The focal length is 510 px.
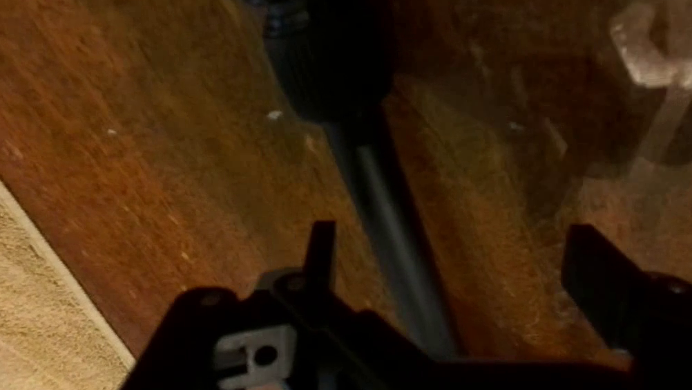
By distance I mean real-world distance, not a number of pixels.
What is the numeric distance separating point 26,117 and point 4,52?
2.8 cm

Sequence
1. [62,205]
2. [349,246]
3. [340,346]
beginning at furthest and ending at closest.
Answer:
1. [62,205]
2. [349,246]
3. [340,346]

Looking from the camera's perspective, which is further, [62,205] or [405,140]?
[62,205]

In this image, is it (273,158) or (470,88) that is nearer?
(470,88)

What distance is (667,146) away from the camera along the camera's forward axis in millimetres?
151

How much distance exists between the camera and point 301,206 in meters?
0.202

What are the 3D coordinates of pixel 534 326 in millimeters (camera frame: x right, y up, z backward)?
(79, -55, -213)

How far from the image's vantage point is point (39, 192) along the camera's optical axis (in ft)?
0.771

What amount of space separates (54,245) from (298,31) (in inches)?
7.76

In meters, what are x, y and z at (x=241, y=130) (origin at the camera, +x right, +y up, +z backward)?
(-0.038, 0.024, -0.186)

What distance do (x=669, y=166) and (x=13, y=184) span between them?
0.868 feet

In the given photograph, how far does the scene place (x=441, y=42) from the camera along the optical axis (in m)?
0.148

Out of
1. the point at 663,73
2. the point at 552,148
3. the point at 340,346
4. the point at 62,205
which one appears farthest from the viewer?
the point at 62,205

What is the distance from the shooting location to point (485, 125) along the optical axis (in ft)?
0.528

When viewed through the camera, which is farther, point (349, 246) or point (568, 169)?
point (349, 246)

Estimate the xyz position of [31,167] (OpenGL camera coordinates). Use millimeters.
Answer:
(-138, 12, -226)

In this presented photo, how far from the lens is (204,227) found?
0.733 feet

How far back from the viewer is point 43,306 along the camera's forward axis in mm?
289

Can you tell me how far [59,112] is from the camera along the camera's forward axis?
0.661ft

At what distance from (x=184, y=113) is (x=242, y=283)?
0.090 metres

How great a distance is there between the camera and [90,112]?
19.8cm

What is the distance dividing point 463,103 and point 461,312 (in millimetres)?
101

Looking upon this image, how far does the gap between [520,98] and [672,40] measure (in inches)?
1.60
